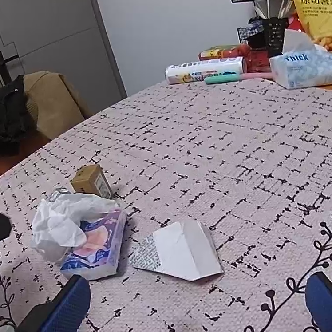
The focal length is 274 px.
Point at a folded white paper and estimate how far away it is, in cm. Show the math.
Location: (182, 251)
Edges: (166, 226), (179, 279)
Size in pixels = √((179 − 166)² + (279 − 226)²) = 55 px
Actual size ≈ 4.1 cm
Depth = focal length × actual size / size in pixels = 274 × 4.1 / 55 = 20.4 cm
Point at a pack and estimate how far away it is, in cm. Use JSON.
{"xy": [98, 248], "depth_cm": 22.1}
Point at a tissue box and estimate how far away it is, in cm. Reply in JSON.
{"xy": [307, 68], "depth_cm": 44.0}
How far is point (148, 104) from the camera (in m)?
0.56
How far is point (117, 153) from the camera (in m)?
0.40
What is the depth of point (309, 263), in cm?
18.7
